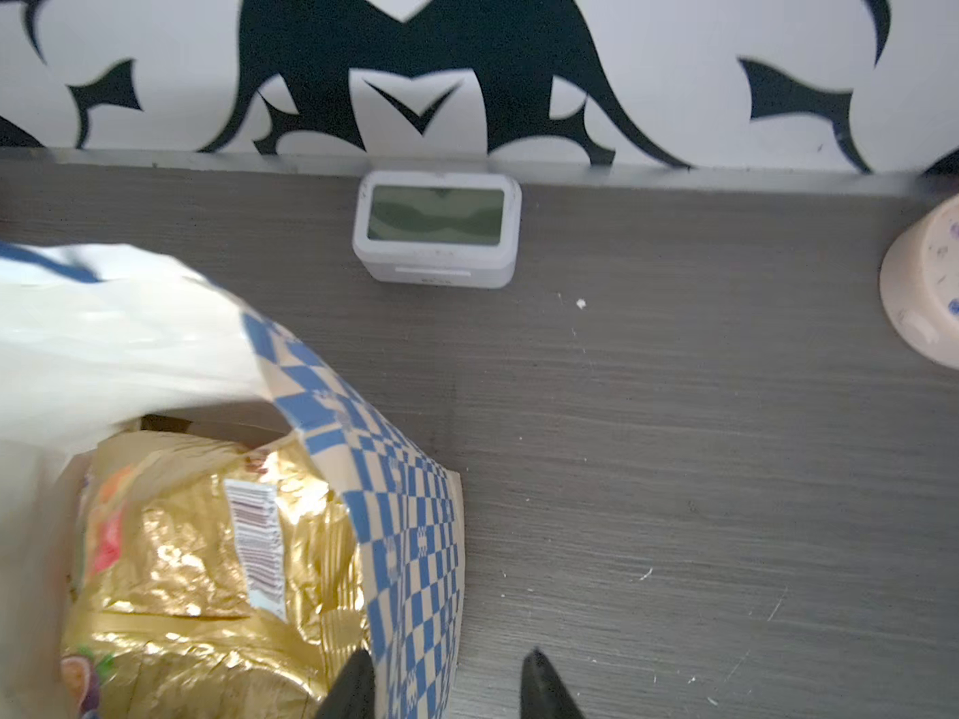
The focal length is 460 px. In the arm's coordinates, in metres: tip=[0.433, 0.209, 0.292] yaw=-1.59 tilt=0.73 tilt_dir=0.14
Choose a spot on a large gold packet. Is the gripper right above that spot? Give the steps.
Large gold packet: pixel (217, 614)
Going straight down, the gripper lands at: (509, 573)
Error right in the image ≈ -0.116 m
Error up in the image ≈ -0.005 m
Image right, in the arm's axes = (cos(yaw), sin(yaw)) = (cos(-1.59), sin(-1.59)) = (-0.019, -1.000)
Image up, in the arm's axes = (-sin(yaw), cos(yaw)) = (1.000, -0.019)
Move = error right × image right + error up × image up = -0.116 × (-0.019, -1.000) + (-0.005) × (1.000, -0.019) = (-0.003, 0.116) m
New position = tip + move = (0.433, 0.209) + (-0.003, 0.116) = (0.430, 0.325) m
Distance to move = √((-0.003)² + 0.116²) = 0.116 m
Lined up (within 0.02 m)? 0.116 ≥ 0.02, so no
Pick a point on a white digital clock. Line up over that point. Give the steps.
White digital clock: pixel (435, 231)
Going straight down, the gripper lands at: (509, 573)
Error right in the image ≈ -0.052 m
Error up in the image ≈ 0.248 m
Image right, in the arm's axes = (cos(yaw), sin(yaw)) = (cos(-1.59), sin(-1.59)) = (-0.019, -1.000)
Image up, in the arm's axes = (-sin(yaw), cos(yaw)) = (1.000, -0.019)
Move = error right × image right + error up × image up = -0.052 × (-0.019, -1.000) + 0.248 × (1.000, -0.019) = (0.249, 0.047) m
New position = tip + move = (0.433, 0.209) + (0.249, 0.047) = (0.682, 0.256) m
Distance to move = √(0.249² + 0.047²) = 0.253 m
Lined up before the move (within 0.02 m)? 0.253 ≥ 0.02, so no
